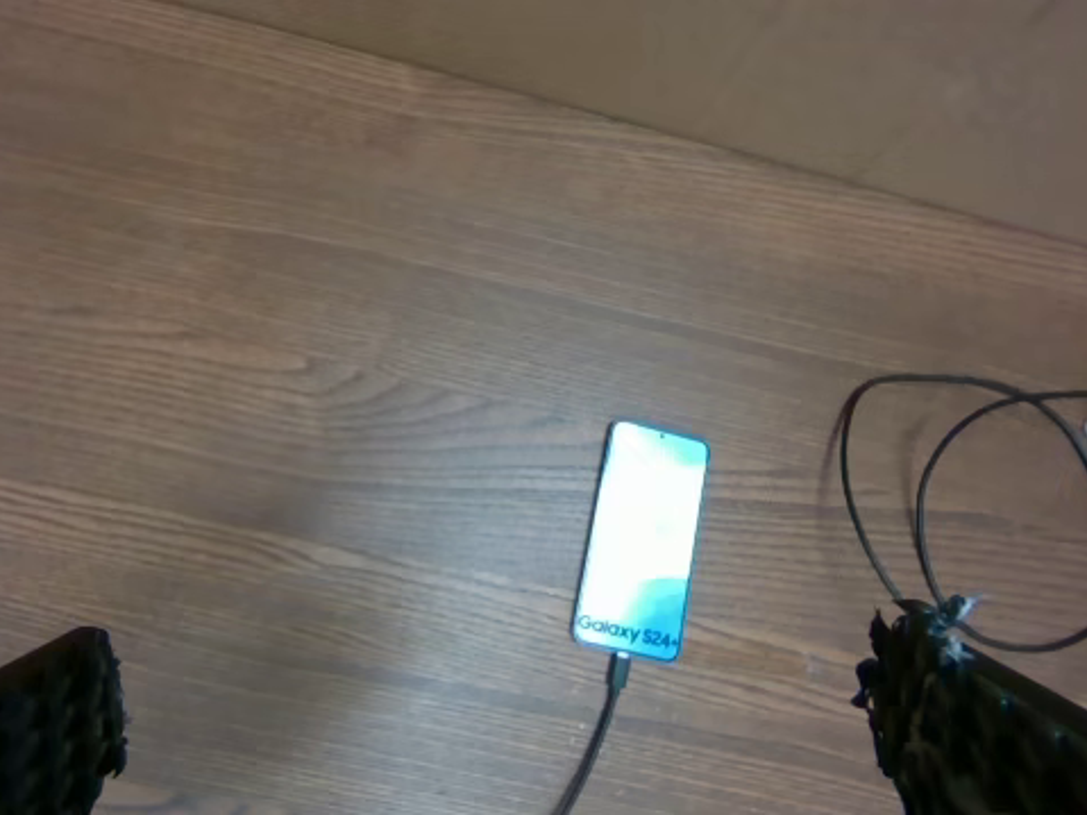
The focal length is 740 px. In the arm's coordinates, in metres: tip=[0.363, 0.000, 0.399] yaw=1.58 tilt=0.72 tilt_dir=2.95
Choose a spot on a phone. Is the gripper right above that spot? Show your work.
Phone: pixel (634, 598)
Where the gripper would land: (362, 608)
Gap right in the picture ≈ 0.182 m
Gap up in the picture ≈ 0.008 m
Picture right, in the arm's axes = (cos(yaw), sin(yaw)) = (cos(1.58), sin(1.58)) = (-0.009, 1.000)
Picture up, in the arm's axes = (-sin(yaw), cos(yaw)) = (-1.000, -0.009)
Move = gap right × picture right + gap up × picture up = 0.182 × (-0.009, 1.000) + 0.008 × (-1.000, -0.009) = (-0.010, 0.182) m
Target = tip + move = (0.363, 0.000) + (-0.010, 0.182) = (0.353, 0.182) m
Distance to move = √((-0.010)² + 0.182²) = 0.182 m
Lined up (within 0.02 m)? 0.182 ≥ 0.02, so no
